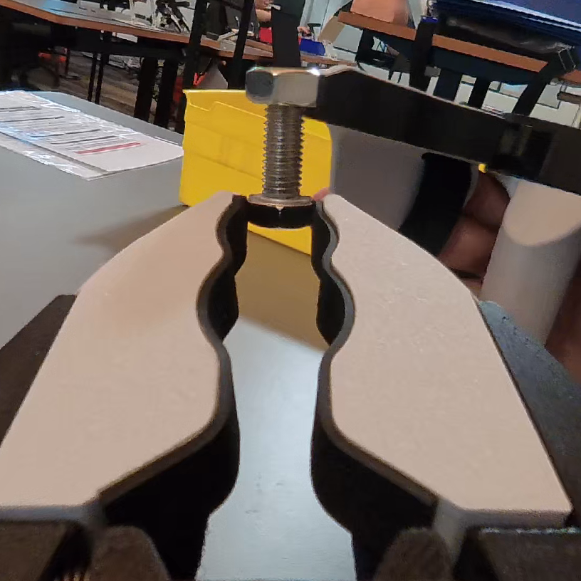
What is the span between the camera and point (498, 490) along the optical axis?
0.068 meters

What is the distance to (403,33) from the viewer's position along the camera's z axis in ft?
5.279

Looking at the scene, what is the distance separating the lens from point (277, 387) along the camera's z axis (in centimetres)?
31.5

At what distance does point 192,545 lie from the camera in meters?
0.210

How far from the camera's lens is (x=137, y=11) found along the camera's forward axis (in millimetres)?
3121

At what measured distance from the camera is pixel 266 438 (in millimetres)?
277

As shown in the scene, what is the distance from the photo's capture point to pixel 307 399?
1.025 ft
